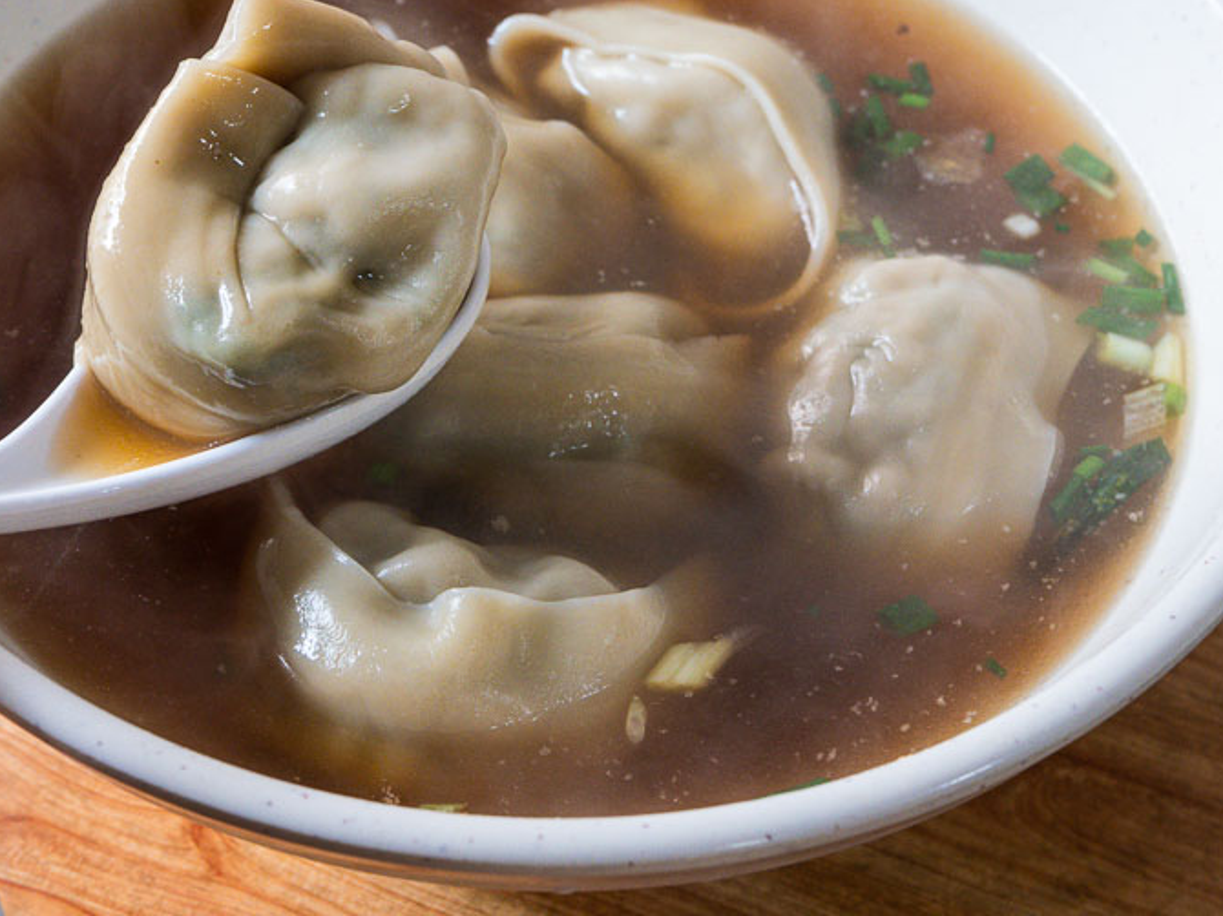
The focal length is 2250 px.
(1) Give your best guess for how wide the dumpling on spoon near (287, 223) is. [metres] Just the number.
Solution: 0.048
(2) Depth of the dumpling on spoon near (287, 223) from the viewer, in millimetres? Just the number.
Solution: 232
